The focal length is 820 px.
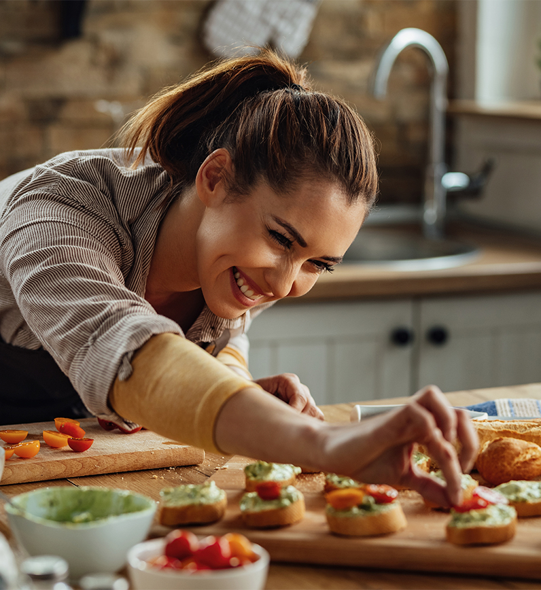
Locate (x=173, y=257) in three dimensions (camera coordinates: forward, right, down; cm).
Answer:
(133, -16, -6)

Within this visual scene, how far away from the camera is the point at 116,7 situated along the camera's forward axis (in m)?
2.80

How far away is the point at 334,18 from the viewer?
3.06 meters

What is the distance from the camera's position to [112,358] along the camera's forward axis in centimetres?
93

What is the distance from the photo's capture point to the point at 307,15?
2.97m

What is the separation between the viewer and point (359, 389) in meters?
2.46

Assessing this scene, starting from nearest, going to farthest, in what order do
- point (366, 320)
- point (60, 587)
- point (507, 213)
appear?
point (60, 587)
point (366, 320)
point (507, 213)

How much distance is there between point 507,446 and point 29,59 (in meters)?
2.21

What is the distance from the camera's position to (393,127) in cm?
323

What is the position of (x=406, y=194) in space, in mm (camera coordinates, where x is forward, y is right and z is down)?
(3299, 547, -402)

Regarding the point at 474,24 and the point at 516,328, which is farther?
the point at 474,24

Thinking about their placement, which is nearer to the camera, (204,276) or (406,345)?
(204,276)

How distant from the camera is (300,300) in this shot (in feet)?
7.59

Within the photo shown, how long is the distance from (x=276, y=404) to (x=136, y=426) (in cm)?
47

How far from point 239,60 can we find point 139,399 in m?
0.64

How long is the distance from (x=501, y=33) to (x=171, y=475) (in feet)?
8.51

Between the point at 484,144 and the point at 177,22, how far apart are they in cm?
125

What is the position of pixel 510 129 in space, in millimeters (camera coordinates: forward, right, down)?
(3021, 880, -608)

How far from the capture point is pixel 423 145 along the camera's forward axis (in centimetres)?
329

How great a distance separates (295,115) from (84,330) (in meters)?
0.46

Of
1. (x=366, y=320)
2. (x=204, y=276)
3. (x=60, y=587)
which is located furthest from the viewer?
(x=366, y=320)

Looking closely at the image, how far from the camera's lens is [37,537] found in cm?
78
